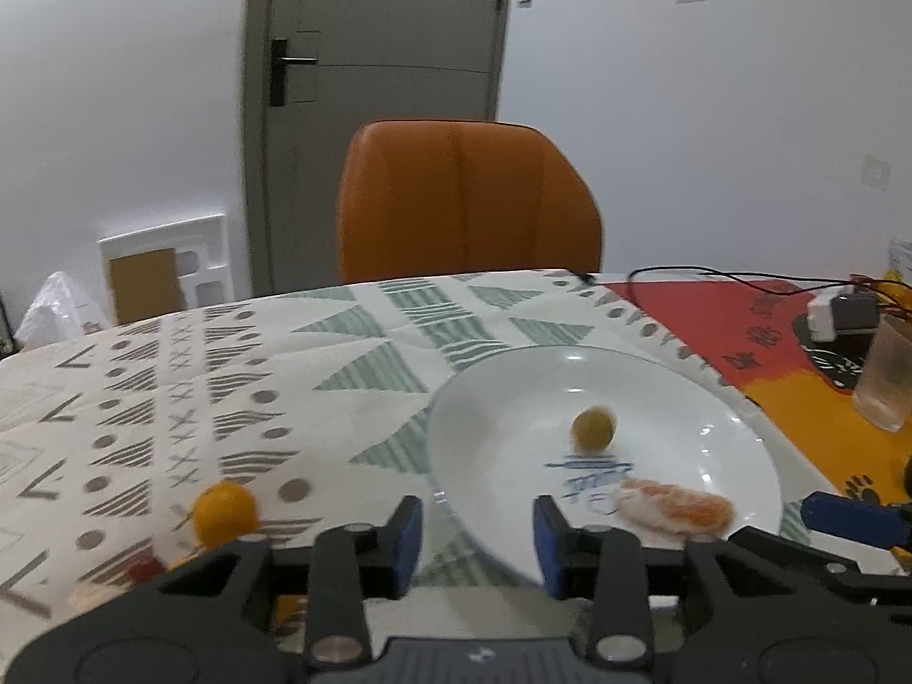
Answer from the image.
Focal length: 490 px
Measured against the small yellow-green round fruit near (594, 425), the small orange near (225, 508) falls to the left in the image.
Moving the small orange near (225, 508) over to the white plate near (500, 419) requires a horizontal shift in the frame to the right.
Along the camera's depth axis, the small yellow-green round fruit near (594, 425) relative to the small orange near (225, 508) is farther.
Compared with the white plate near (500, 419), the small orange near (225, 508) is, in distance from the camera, closer.
